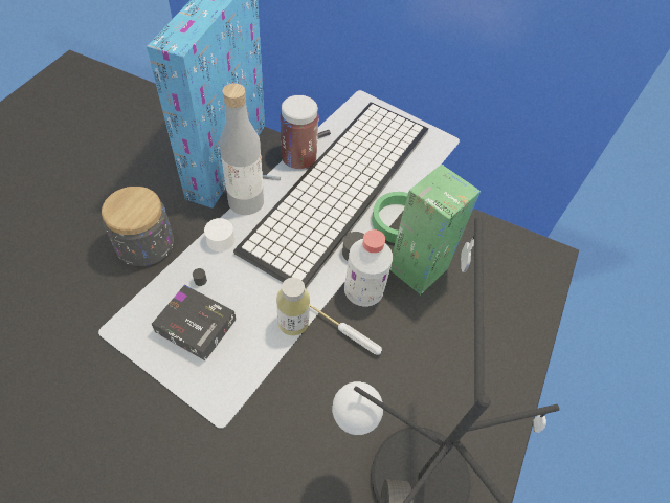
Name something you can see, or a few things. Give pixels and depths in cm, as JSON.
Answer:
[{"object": "bottle", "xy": [367, 269], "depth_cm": 74.3}, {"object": "box", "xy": [198, 80], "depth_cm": 72.3}, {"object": "keyboard", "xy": [331, 196], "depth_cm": 91.8}]

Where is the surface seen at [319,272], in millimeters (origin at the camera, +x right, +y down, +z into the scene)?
(-24, 34, 845)

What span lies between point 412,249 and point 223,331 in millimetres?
294

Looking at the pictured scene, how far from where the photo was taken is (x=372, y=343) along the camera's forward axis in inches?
30.21

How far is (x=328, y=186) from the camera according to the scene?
0.927 metres

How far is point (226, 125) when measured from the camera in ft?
2.524

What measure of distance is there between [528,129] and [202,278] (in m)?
0.783

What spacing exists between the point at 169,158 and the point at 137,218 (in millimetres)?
232

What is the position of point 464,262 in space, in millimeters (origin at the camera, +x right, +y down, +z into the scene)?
(138, 12, 575)

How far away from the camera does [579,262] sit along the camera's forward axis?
1749 millimetres

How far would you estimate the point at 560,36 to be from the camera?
1.000 metres

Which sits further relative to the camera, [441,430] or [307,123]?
[307,123]

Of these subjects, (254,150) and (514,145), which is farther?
(514,145)

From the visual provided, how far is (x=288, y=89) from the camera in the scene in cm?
140.6

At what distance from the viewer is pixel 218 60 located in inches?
29.92

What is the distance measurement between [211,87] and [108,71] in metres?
0.451

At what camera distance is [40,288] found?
2.633 ft

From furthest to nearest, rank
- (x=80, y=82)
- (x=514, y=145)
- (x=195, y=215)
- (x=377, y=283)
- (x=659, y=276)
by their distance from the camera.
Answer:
(x=659, y=276) → (x=514, y=145) → (x=80, y=82) → (x=195, y=215) → (x=377, y=283)
